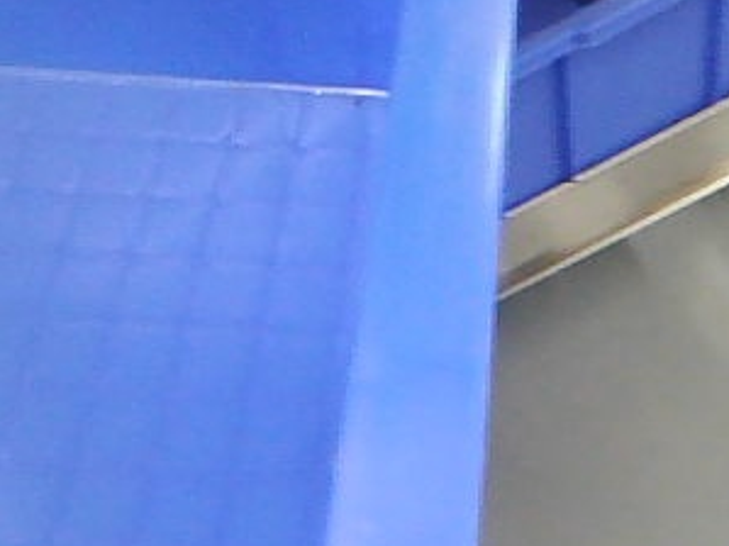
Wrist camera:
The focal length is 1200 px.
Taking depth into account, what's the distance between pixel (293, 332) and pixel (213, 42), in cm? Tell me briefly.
The distance is about 8.2 cm.
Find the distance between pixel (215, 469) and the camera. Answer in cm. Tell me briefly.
About 29.9 cm from the camera.
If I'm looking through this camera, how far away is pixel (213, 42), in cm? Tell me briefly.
Looks like 32.8 cm.
